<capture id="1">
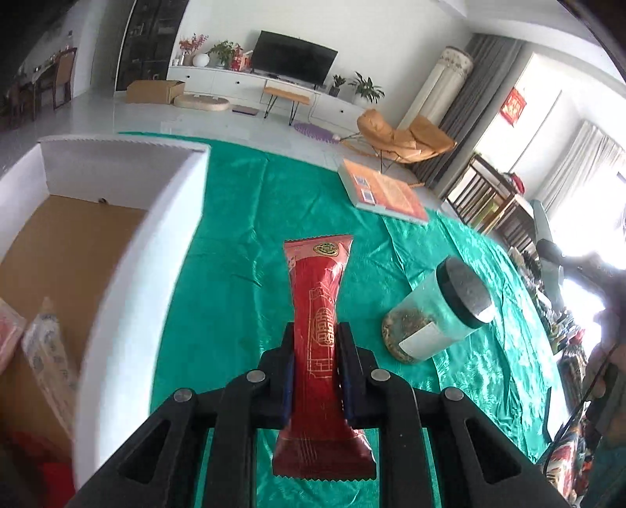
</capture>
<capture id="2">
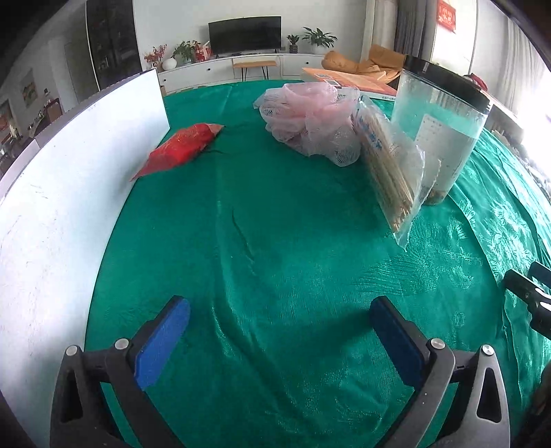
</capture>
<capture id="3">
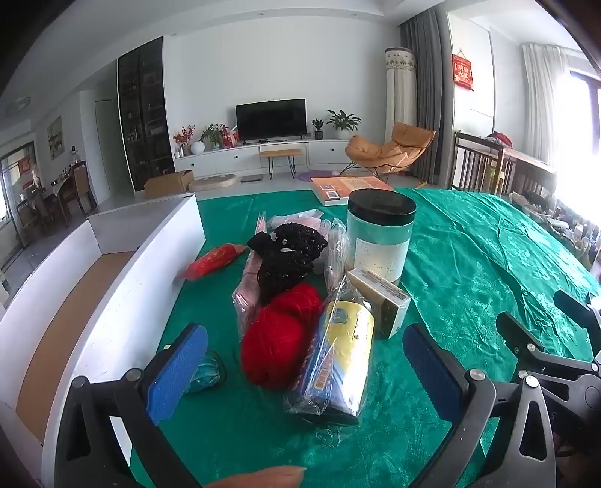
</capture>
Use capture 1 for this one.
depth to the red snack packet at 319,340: 0.10 m.
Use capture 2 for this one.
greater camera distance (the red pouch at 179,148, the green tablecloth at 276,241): The red pouch.
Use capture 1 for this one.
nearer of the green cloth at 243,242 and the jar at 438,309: The jar.
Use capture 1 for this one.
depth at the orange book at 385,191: 0.53 m.
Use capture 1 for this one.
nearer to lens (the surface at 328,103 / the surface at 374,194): The surface at 374,194.
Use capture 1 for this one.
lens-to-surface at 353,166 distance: 0.54 m.
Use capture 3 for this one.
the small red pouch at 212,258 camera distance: 0.37 m.
